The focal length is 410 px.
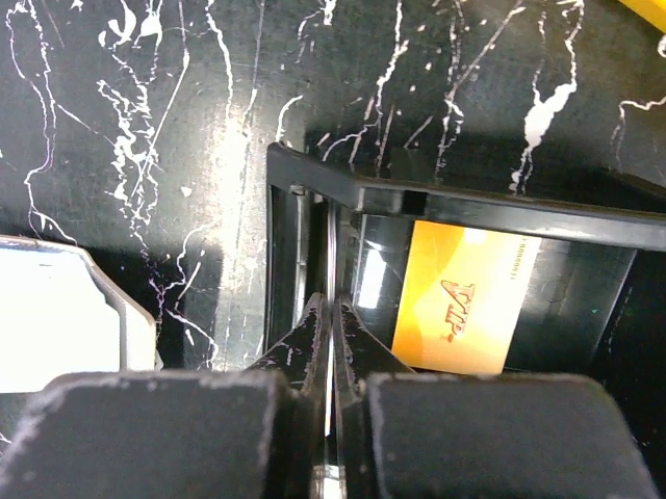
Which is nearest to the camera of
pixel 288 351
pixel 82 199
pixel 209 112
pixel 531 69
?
pixel 288 351

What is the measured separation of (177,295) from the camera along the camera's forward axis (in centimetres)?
23.0

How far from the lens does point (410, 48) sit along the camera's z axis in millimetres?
169

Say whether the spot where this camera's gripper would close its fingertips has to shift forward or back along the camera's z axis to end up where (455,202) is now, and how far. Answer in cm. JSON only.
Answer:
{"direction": "back", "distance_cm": 4.1}

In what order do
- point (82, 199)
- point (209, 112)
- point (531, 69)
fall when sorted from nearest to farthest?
point (531, 69) < point (209, 112) < point (82, 199)

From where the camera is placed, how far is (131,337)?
0.629 feet

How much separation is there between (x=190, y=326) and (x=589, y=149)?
22.3cm

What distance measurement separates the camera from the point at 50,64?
0.189m

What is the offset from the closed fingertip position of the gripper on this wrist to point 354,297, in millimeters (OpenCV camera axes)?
(10, 3, 58)

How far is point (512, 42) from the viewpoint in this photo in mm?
163

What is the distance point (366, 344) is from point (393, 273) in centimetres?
10.5

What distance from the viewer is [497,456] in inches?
1.20

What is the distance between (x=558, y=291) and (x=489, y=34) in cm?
12.4

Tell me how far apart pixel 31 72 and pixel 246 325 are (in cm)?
16.3

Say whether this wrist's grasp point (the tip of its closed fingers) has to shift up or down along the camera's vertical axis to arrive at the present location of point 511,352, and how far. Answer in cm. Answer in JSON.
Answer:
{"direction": "down", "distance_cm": 3.3}

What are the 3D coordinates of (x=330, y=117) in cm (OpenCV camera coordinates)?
(-0.3, -6.1, 18.3)

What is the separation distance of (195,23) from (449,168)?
0.128 m

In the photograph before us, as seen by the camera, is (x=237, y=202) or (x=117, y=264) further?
(x=117, y=264)

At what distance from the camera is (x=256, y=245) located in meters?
0.212

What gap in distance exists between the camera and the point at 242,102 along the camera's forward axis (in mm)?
185

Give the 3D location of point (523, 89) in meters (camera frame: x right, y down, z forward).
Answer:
(0.078, -0.069, 0.169)

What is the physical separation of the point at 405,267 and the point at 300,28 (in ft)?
0.380

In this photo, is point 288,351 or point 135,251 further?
point 135,251

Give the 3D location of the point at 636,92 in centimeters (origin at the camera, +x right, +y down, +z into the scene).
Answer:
(12.3, -6.6, 16.5)

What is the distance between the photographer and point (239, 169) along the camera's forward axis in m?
0.197

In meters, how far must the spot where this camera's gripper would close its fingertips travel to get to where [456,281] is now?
0.073
